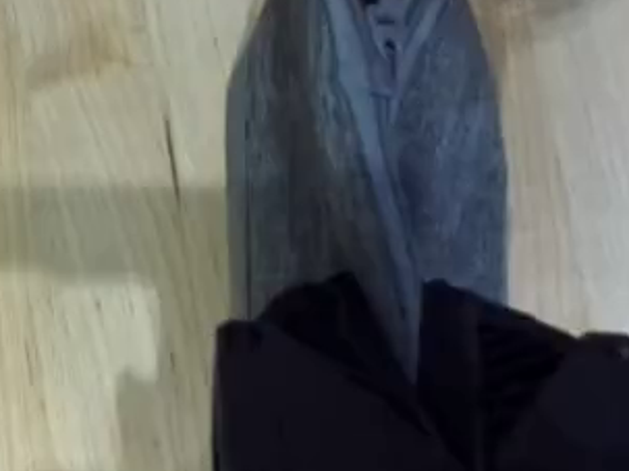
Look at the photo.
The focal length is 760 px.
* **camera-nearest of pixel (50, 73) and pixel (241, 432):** Pixel (241, 432)
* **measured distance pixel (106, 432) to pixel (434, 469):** 16 cm
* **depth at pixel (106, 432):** 25 cm
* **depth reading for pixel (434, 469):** 12 cm
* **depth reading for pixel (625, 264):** 29 cm
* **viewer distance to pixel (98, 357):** 25 cm
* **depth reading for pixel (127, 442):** 25 cm
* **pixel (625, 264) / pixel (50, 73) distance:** 22 cm
